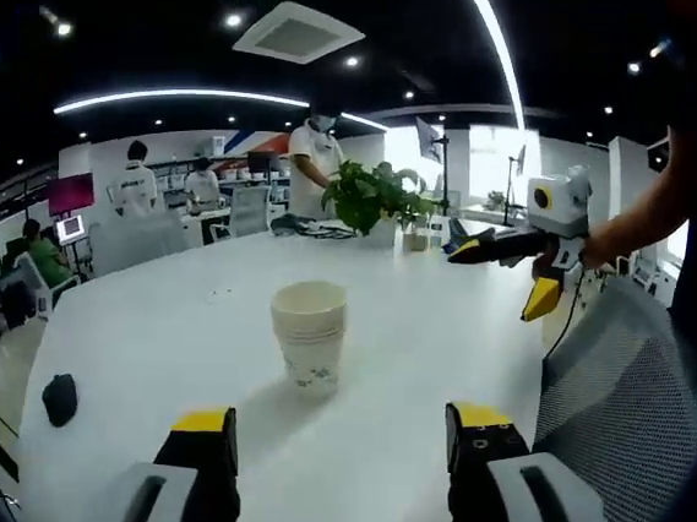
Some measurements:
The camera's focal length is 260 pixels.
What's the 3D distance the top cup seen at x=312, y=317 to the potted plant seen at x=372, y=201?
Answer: It's about 26.7 inches.
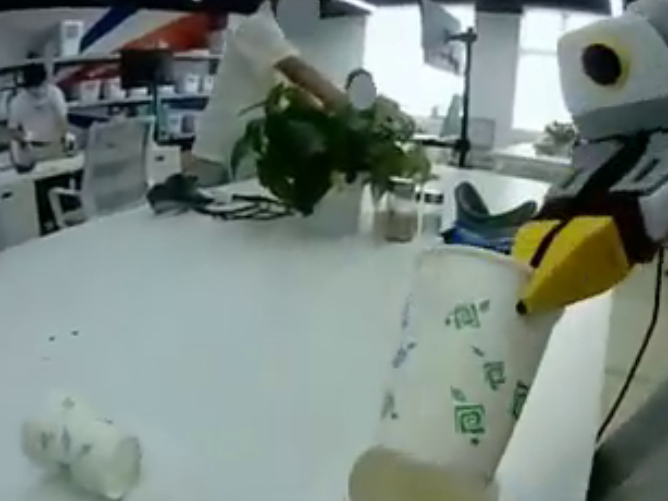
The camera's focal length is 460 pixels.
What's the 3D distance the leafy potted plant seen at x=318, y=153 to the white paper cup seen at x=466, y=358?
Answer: It's about 28.5 inches.
